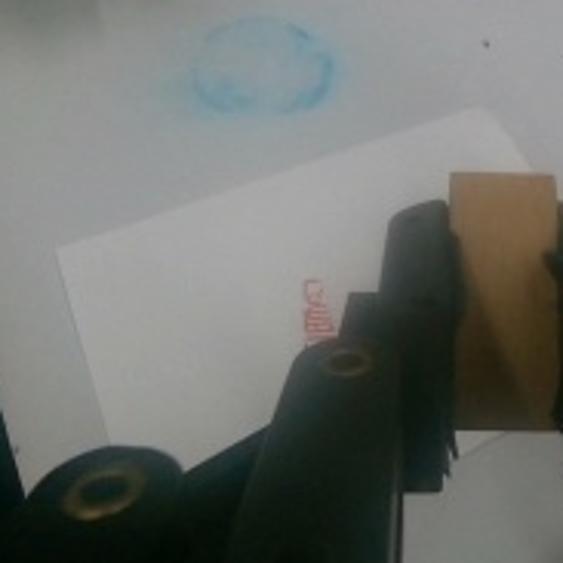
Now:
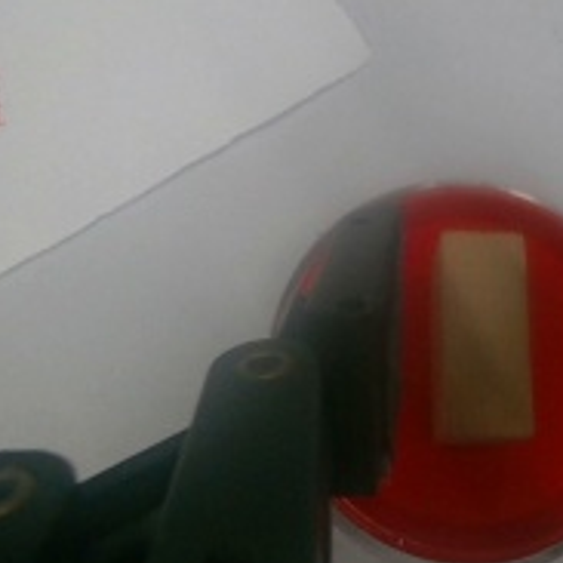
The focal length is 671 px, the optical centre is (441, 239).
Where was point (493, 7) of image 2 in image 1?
out of view
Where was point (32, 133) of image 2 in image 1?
hidden
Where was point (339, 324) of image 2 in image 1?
on the gripper
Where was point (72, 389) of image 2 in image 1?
out of view
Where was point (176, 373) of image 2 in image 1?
out of view
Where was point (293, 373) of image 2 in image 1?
on the gripper
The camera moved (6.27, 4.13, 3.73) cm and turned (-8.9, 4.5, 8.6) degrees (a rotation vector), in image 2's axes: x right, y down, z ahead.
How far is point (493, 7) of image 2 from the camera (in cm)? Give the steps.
Match in image 1: out of view, so can't triangulate
Depth ≈ 18.2 cm
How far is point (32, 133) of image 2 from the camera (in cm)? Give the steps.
Match in image 1: hidden, so can't triangulate
Depth ≈ 15.2 cm
